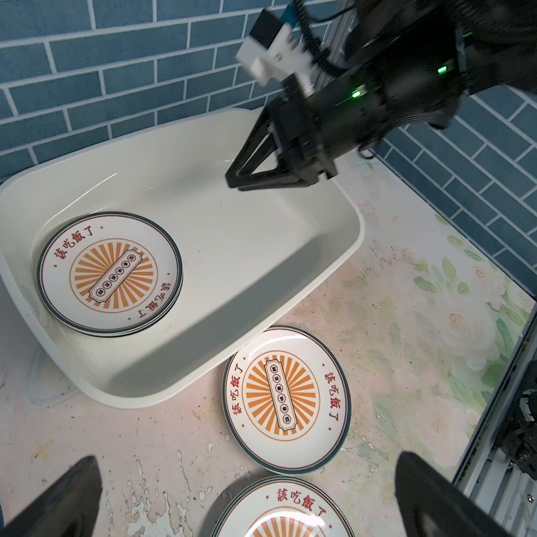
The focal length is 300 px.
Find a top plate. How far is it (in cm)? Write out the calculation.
Position in the image: (110, 269)
Edge pixels: (110, 212), (110, 336)
Span in the image = 336 - 212 = 124 px
Physical span ~ 17.2 cm
Depth = focal length * physical span / span in the image = 300 * 17.2 / 124 = 41.6 cm
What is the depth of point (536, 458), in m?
0.45
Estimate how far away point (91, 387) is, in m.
0.29
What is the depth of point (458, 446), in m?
0.45
